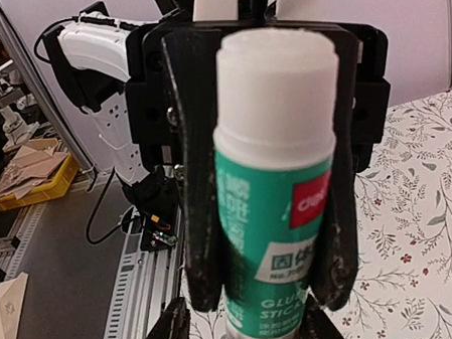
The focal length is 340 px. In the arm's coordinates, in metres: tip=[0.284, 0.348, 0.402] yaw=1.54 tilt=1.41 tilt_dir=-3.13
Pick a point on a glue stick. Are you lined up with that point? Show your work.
Glue stick: at (274, 140)
Where the gripper would land if it went straight down: (241, 309)
Error right in the image ≈ 0.023 m
Error up in the image ≈ -0.009 m (measured in the arm's xy plane; from this camera angle, the point appears above the landing spot)
Image right, in the arm's axes = (cos(yaw), sin(yaw)) = (cos(1.54), sin(1.54)) = (0.031, 1.000)
Image up, in the arm's axes = (-sin(yaw), cos(yaw)) = (-1.000, 0.031)
Move = error right × image right + error up × image up = 0.023 × (0.031, 1.000) + (-0.009) × (-1.000, 0.031) = (0.010, 0.023) m
Target = tip + move = (0.284, 0.348) + (0.010, 0.023) = (0.294, 0.371) m
Length of the move = √(0.010² + 0.023²) = 0.025 m
Lined up (within 0.02 m)? 0.025 ≥ 0.02, so no
